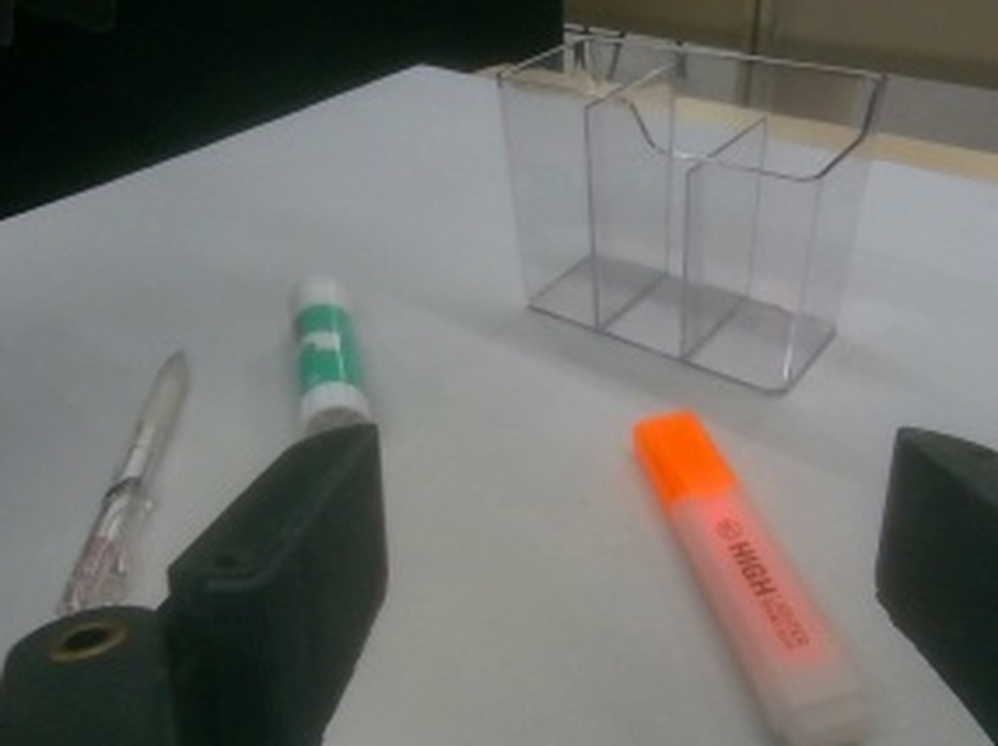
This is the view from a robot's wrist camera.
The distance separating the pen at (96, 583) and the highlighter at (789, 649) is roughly 8.2 in.
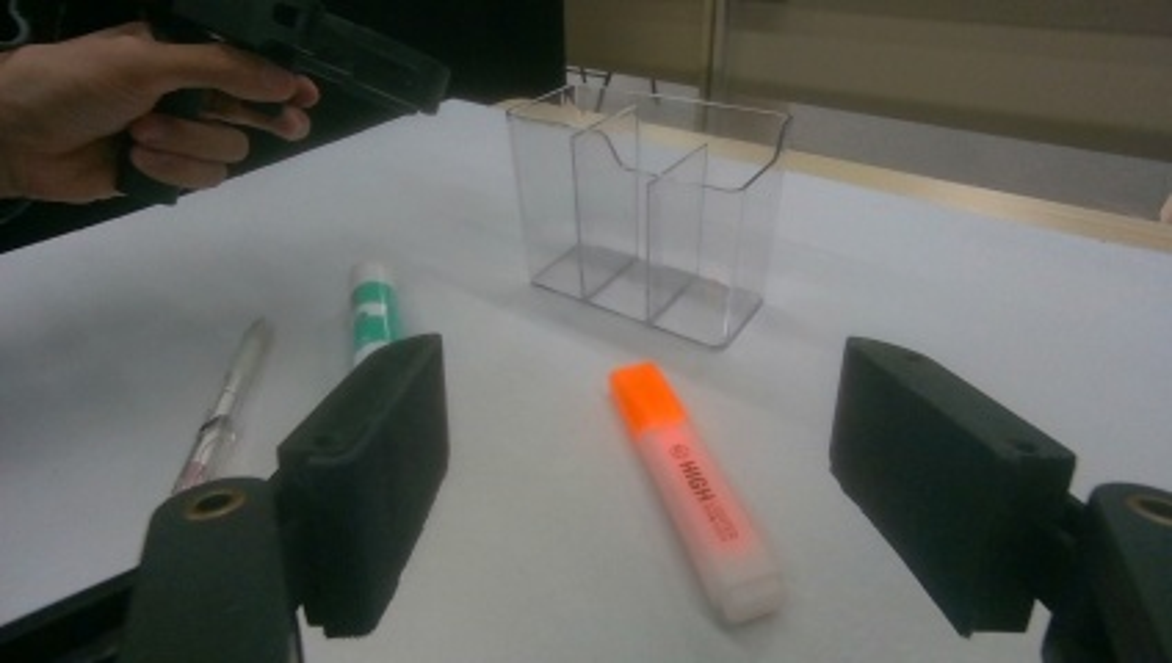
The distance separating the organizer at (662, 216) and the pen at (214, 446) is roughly 8.7 in.
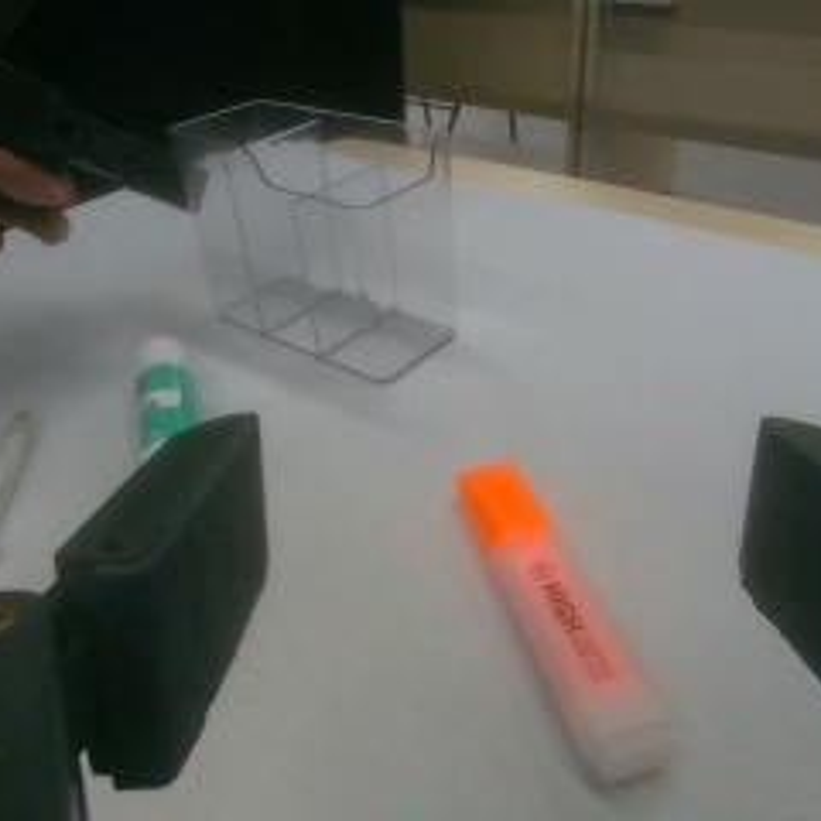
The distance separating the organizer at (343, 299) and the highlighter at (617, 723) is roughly 8.7 in.
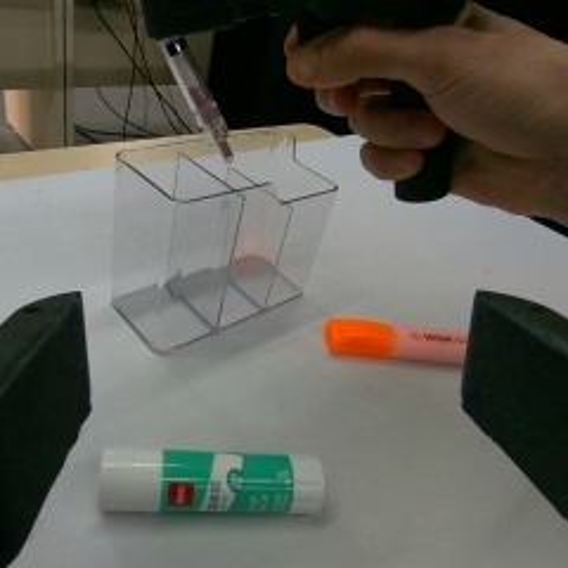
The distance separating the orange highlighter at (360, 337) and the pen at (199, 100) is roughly 6.9 in.
